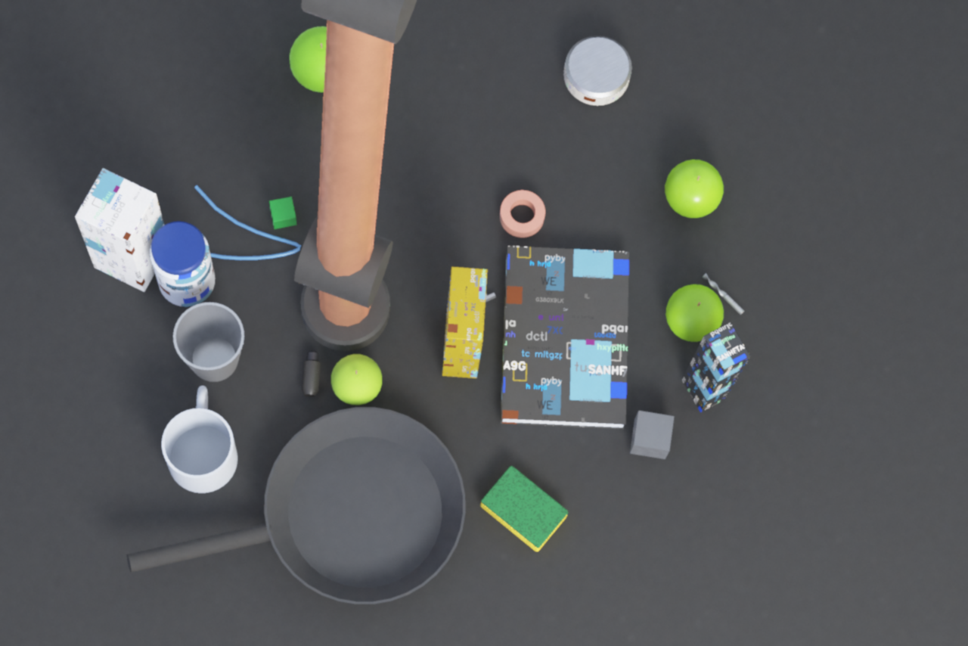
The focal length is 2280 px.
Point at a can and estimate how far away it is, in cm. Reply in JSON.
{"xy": [597, 70], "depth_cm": 290.0}
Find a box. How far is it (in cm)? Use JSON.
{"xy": [120, 228], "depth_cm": 264.2}
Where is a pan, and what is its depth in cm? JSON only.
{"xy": [352, 508], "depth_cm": 275.5}
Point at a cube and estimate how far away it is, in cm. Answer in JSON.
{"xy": [283, 212], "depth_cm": 283.2}
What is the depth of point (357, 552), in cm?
274.0
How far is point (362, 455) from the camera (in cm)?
277.4
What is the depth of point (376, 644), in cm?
271.4
